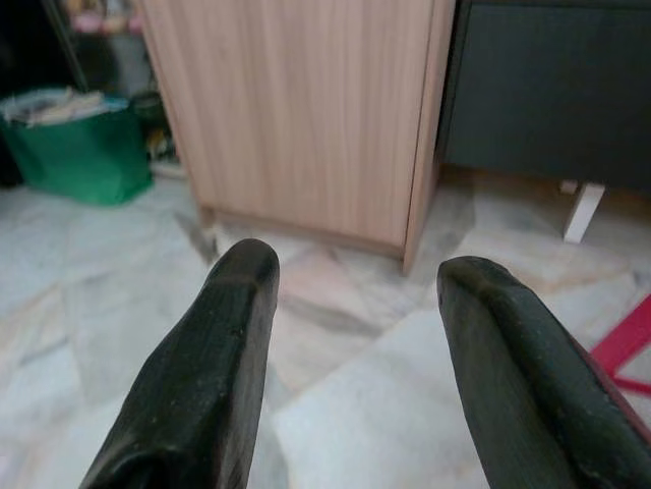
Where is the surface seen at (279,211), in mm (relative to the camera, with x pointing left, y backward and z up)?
(117, -1002, 81)

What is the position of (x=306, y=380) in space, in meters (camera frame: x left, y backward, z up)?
(0.040, -0.782, -0.257)

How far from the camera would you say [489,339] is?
0.243 ft

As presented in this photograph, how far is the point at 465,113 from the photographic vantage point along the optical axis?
0.865 m

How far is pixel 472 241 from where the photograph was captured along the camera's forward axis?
3.525 ft

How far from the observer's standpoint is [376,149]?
2.638 ft

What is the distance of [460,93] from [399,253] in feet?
1.208

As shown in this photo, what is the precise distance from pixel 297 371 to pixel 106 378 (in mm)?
370

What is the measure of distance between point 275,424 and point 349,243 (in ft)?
1.492

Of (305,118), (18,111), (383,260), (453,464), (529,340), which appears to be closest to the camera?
(529,340)

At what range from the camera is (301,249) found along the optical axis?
1.067 metres

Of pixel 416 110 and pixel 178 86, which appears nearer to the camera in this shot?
pixel 416 110

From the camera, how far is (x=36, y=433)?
71.8 cm

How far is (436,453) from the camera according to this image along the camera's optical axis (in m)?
0.672

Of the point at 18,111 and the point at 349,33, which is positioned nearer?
the point at 349,33

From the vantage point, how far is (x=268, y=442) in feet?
2.281

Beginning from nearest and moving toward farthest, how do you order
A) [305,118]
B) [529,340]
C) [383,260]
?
[529,340]
[305,118]
[383,260]

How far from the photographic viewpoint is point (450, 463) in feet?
2.165

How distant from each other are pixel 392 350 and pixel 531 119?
546mm

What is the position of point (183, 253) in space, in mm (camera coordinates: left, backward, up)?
(371, -1063, -21)

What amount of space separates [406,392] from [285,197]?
0.499 metres

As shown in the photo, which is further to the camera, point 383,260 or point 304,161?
point 383,260

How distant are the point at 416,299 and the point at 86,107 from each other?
41.77 inches
